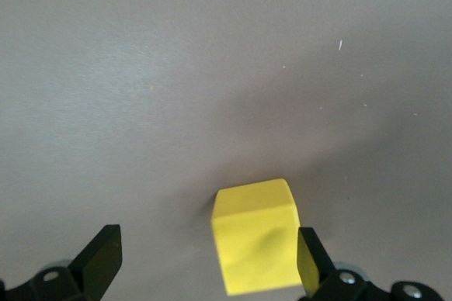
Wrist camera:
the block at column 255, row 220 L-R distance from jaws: 2.4 cm right
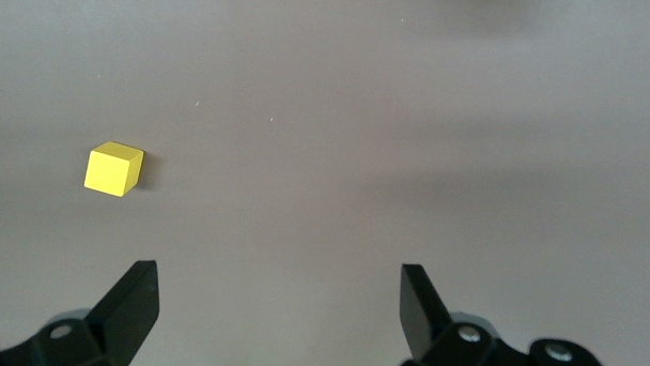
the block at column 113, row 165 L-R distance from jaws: 22.8 cm left
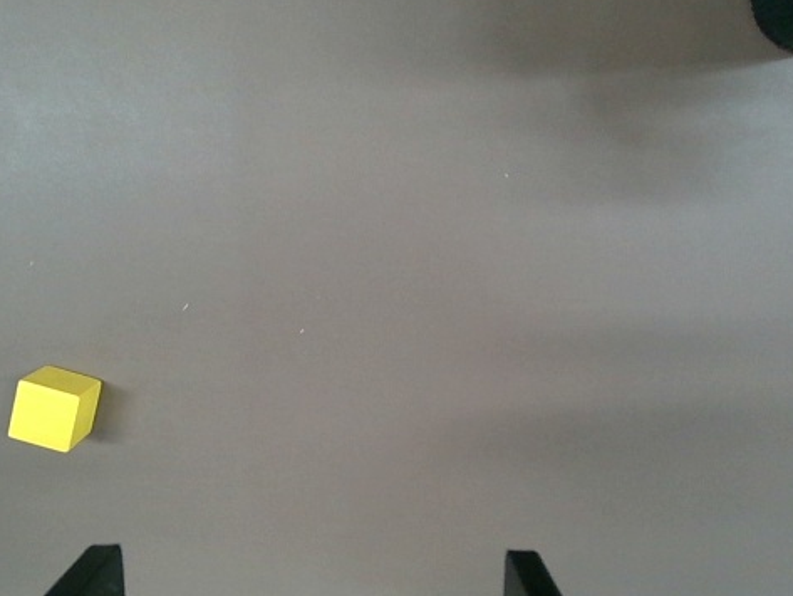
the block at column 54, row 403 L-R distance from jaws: 22.8 cm left
